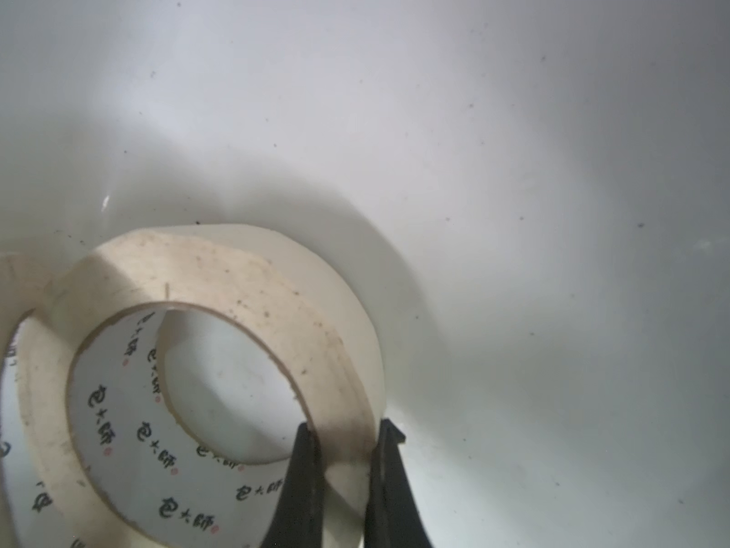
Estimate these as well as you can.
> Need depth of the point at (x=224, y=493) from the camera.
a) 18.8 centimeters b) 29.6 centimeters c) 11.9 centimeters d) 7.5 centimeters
c) 11.9 centimeters
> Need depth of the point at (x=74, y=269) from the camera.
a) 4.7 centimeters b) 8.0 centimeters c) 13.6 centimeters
b) 8.0 centimeters
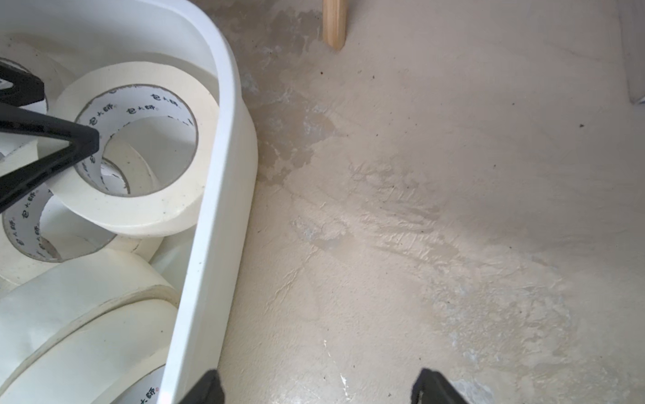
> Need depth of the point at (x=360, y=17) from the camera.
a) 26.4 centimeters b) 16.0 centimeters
a) 26.4 centimeters
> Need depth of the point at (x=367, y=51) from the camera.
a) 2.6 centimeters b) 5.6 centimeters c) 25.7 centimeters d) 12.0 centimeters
c) 25.7 centimeters
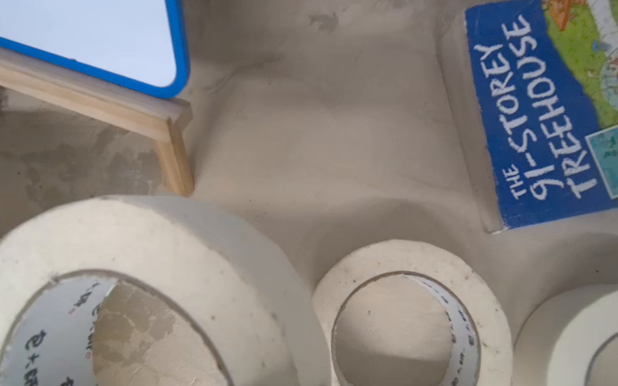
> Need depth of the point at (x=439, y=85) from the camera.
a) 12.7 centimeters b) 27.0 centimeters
b) 27.0 centimeters
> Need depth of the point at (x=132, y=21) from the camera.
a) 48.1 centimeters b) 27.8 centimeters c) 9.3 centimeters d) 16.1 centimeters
d) 16.1 centimeters
